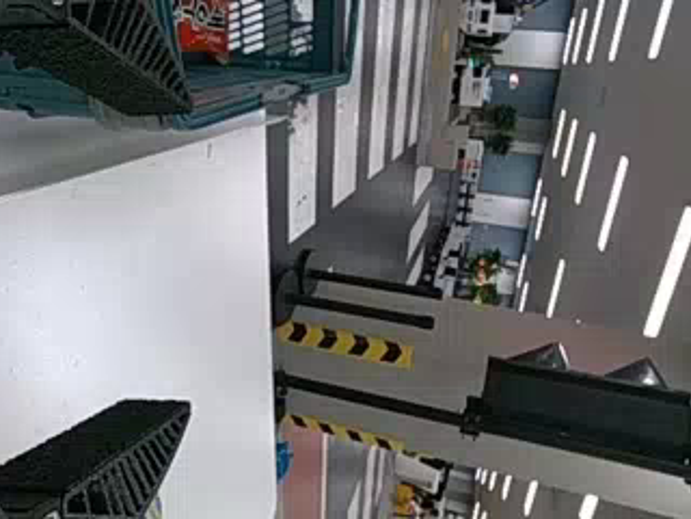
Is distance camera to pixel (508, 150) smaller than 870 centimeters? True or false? False.
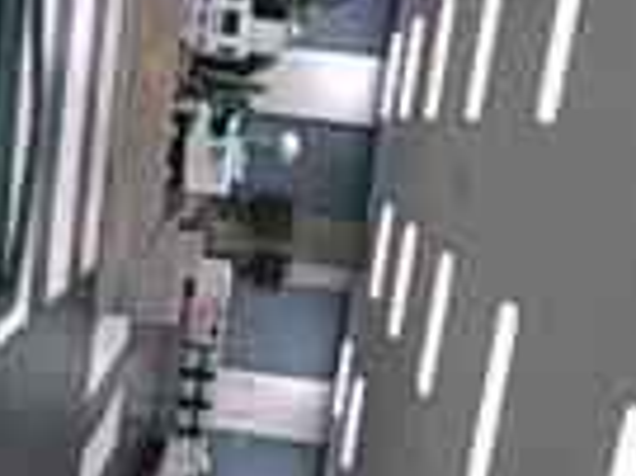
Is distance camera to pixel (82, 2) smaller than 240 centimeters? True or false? False.
